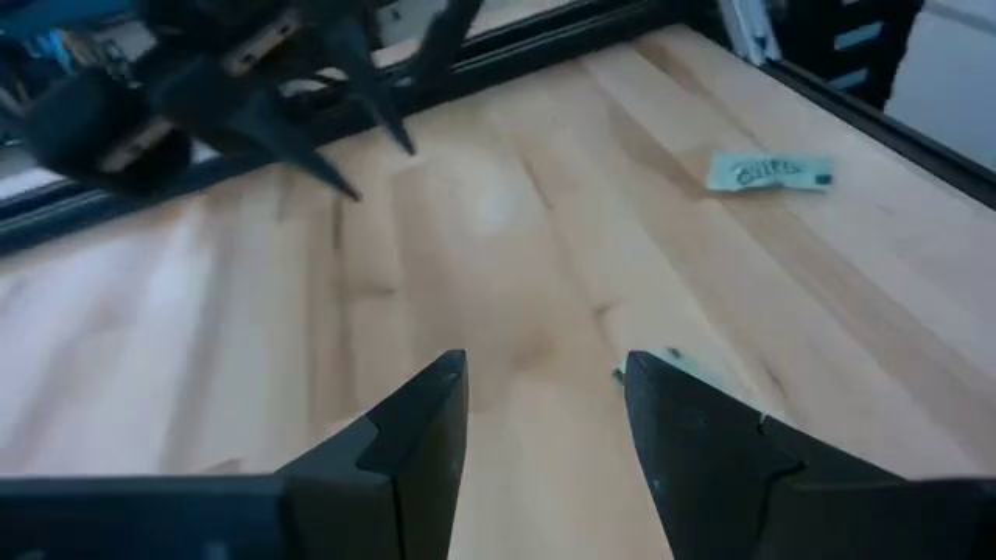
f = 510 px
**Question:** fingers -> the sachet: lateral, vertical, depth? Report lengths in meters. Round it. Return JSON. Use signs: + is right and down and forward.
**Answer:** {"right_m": 0.13, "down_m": -0.02, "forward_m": 0.17}

